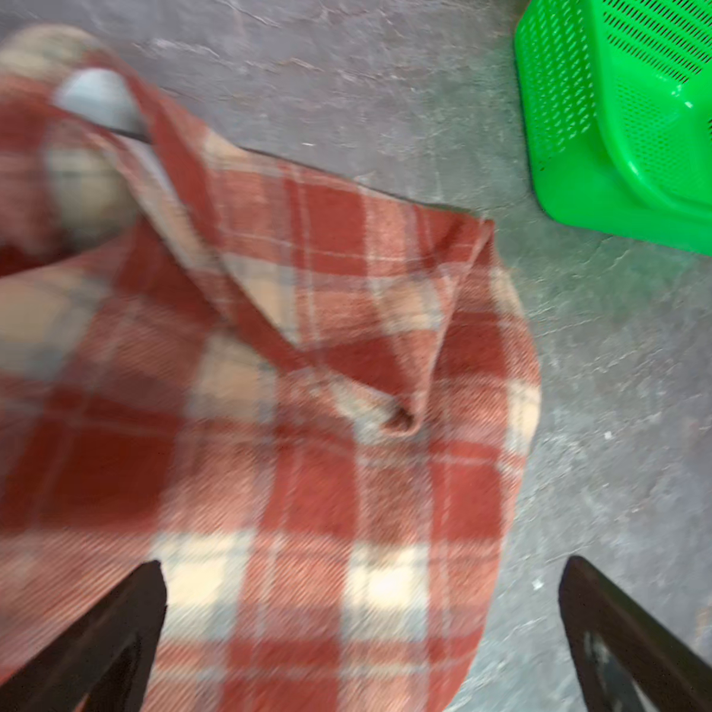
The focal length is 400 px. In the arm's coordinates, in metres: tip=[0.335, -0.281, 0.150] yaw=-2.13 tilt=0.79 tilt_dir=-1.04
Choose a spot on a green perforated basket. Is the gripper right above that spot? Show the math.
Green perforated basket: at (598, 203)
Spot straight below the gripper: (266, 521)
Offset right in the image ≈ 0.255 m
Offset up in the image ≈ 0.209 m
Image right, in the arm's axes = (cos(yaw), sin(yaw)) = (cos(-2.13), sin(-2.13)) = (-0.531, -0.848)
Image up, in the arm's axes = (-sin(yaw), cos(yaw)) = (0.848, -0.531)
Move = offset right × image right + offset up × image up = 0.255 × (-0.531, -0.848) + 0.209 × (0.848, -0.531) = (0.042, -0.327) m
Target = tip + move = (0.335, -0.281) + (0.042, -0.327) = (0.377, -0.608) m
Distance to move = √(0.042² + (-0.327)²) = 0.330 m
Lined up (within 0.02 m)? 0.330 ≥ 0.02, so no
